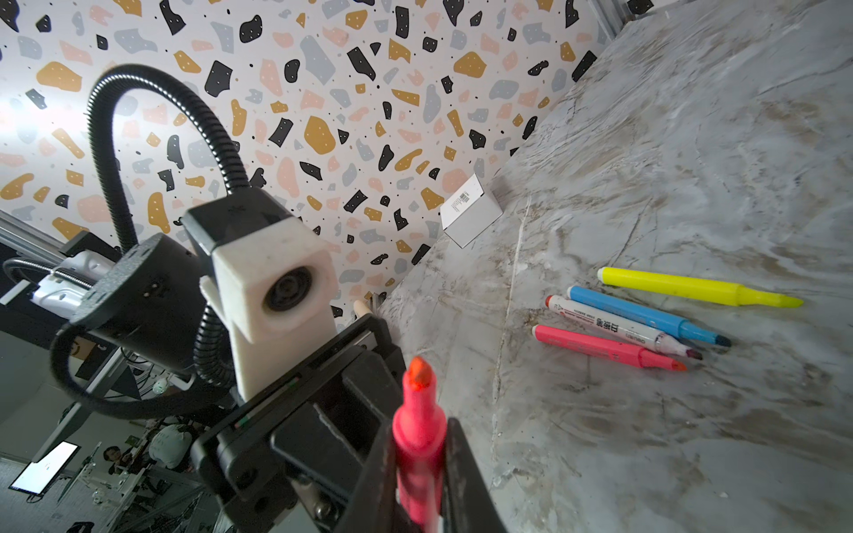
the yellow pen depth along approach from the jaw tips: 5 inches
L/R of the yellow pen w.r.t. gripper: right
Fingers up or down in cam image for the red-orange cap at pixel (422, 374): up
